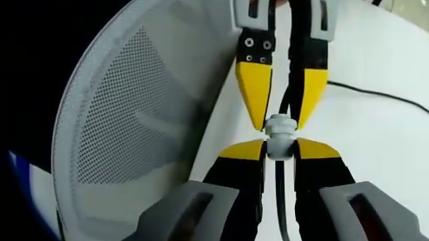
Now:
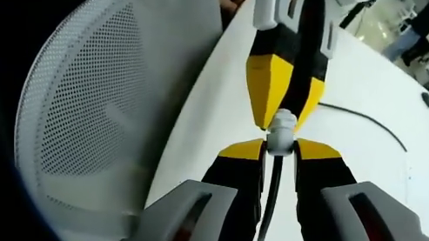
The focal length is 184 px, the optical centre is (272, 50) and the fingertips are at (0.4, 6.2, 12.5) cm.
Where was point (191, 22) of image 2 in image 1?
[210, 26]
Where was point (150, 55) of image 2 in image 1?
[174, 66]
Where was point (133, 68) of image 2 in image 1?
[158, 83]
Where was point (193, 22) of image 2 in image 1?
[212, 26]
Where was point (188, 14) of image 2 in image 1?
[204, 19]
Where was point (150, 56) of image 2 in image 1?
[175, 67]
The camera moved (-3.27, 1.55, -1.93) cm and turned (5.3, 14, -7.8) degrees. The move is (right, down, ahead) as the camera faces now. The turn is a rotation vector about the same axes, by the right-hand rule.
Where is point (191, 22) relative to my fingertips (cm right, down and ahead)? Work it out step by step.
Match in image 1: (210, 26)
Lens distortion: too large to triangulate
Depth by eye ≈ 28.7 cm
Right of the camera ≈ -13.8 cm
Down from the camera ≈ -4.8 cm
From the fingertips = (right, down, depth) − fingertips = (-13.8, -4.8, 28.7) − (0.4, 6.2, 12.5) = (-14.2, -11.0, 16.2) cm
Would the fingertips close on that exact spot? no
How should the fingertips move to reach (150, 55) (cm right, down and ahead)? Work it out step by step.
Match in image 1: (174, 66)
Lens distortion: too large to triangulate
Depth by eye ≈ 22.1 cm
Right of the camera ≈ -17.3 cm
Down from the camera ≈ 0.6 cm
From the fingertips = (right, down, depth) − fingertips = (-17.3, 0.6, 22.1) − (0.4, 6.2, 12.5) = (-17.7, -5.6, 9.6) cm
Would the fingertips close on that exact spot? no
